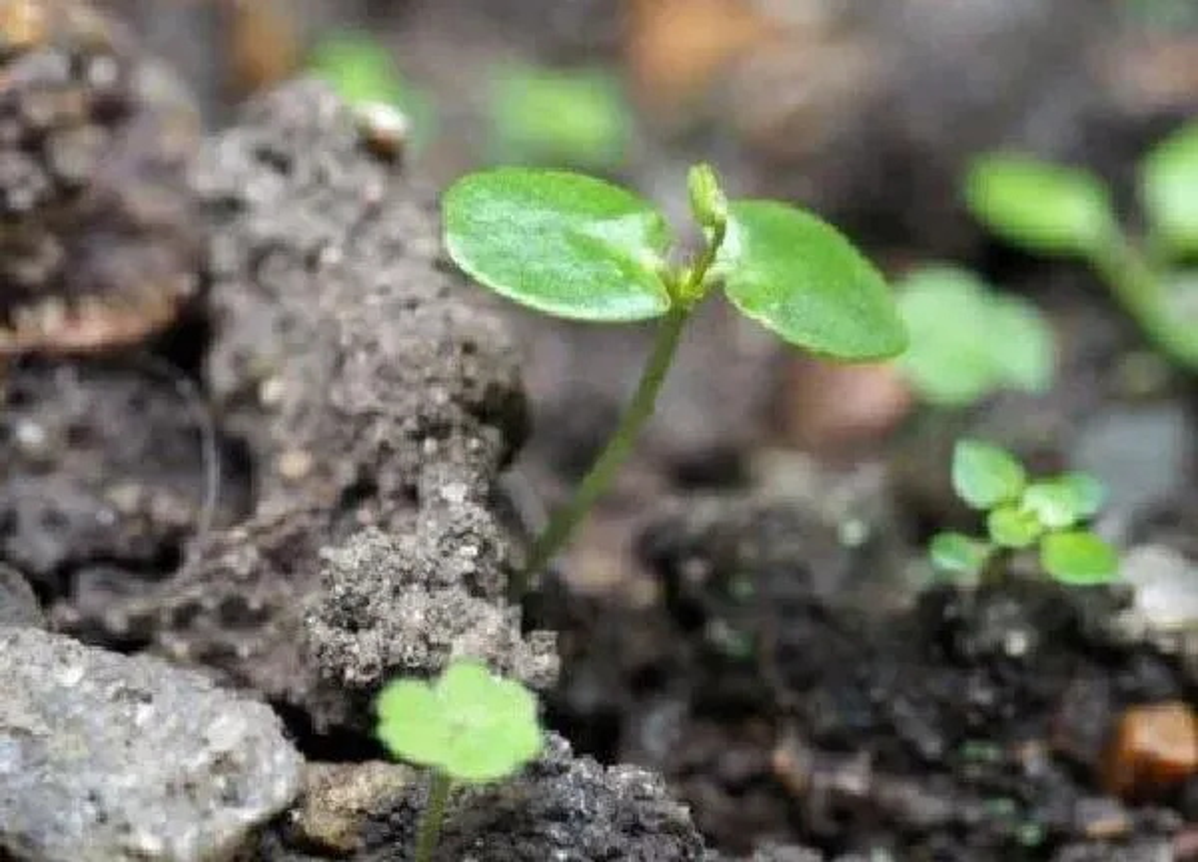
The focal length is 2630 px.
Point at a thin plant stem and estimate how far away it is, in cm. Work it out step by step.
Position in the image: (609, 451)
Opposite edges: (518, 599), (691, 306)
Apparent size = √((691 - 518)² + (599 - 306)²) = 340 px
Real size ≈ 1.7 cm
Depth = focal length × real size / apparent size = 2630 × 1.7 / 340 = 13.2 cm
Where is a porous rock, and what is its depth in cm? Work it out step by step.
Position in the image: (342, 430)
Opposite edges: (312, 82), (360, 723)
Apparent size = √((360 - 312)² + (723 - 82)²) = 643 px
Real size ≈ 3.3 cm
Depth = focal length × real size / apparent size = 2630 × 3.3 / 643 = 13.5 cm
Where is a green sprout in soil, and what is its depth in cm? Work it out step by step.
Position in the image: (643, 282)
Opposite edges: (456, 262), (891, 302)
Apparent size = √((891 - 456)² + (302 - 262)²) = 437 px
Real size ≈ 2.1 cm
Depth = focal length × real size / apparent size = 2630 × 2.1 / 437 = 12.6 cm
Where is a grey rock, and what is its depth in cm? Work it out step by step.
Position in the image: (410, 621)
Opposite edges: (310, 607), (554, 639)
Apparent size = √((554 - 310)² + (639 - 607)²) = 246 px
Real size ≈ 1.1 cm
Depth = focal length × real size / apparent size = 2630 × 1.1 / 246 = 11.8 cm
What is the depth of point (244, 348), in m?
0.146
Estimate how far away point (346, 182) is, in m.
0.149
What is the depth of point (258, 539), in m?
0.136
